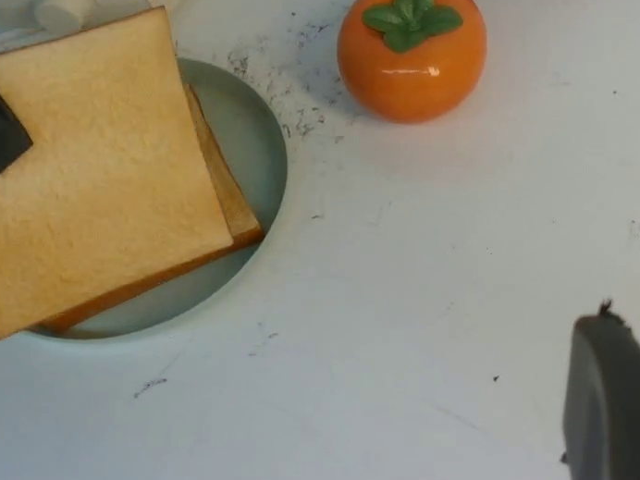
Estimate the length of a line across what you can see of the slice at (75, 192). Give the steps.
Physical size ≈ 11.7 cm
Endpoints: (29, 48), (109, 295)
Size in pixels = √((109 − 29)² + (295 − 48)²) = 260 px
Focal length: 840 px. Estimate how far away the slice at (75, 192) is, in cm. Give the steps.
Depth = focal length × physical size / size in pixels = 840 × 11.7 / 260 = 37.8 cm
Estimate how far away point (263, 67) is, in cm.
52.2
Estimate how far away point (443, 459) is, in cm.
36.8
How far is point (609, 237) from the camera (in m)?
0.420
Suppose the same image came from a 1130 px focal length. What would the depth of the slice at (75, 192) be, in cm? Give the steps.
Depth = focal length × physical size / size in pixels = 1130 × 11.7 / 260 = 50.9 cm
